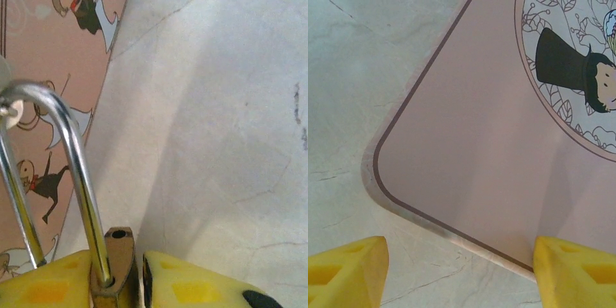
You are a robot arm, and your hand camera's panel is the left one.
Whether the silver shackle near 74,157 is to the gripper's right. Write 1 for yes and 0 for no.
0
